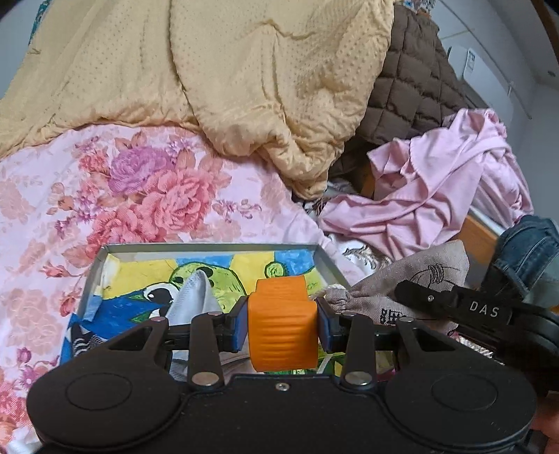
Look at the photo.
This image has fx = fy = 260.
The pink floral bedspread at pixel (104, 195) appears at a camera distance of 395 mm.
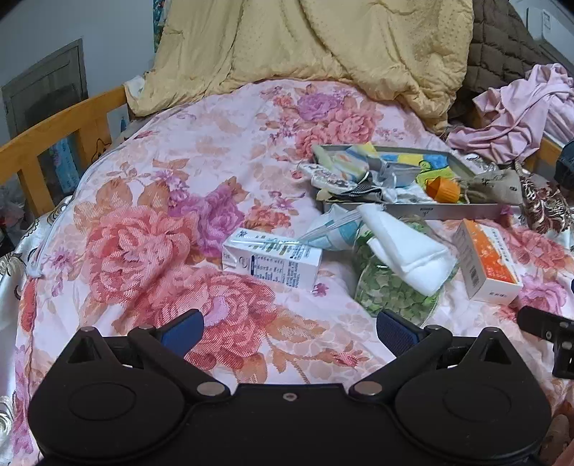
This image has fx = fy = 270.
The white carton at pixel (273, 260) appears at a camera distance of 295 mm.
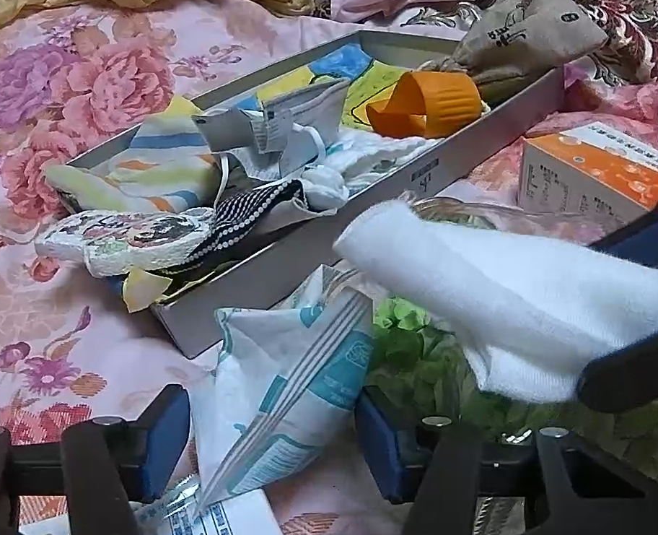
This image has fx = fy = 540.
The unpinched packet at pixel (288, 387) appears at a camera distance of 140 mm.
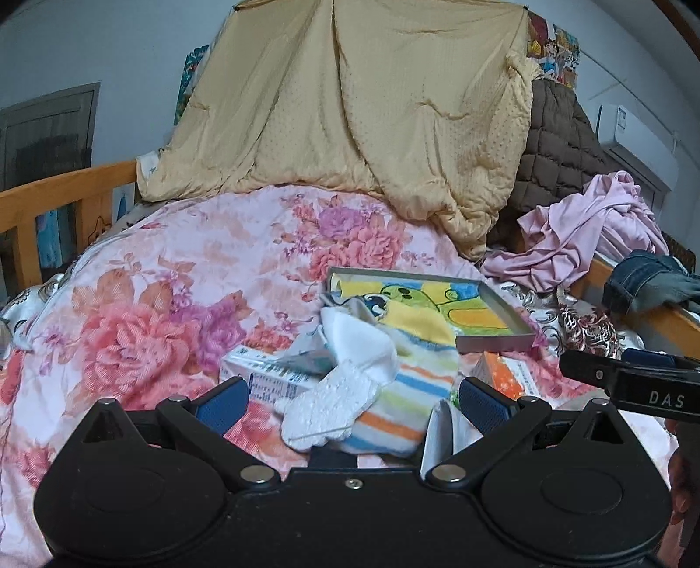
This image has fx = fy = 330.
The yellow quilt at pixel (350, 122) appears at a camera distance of 957 mm.
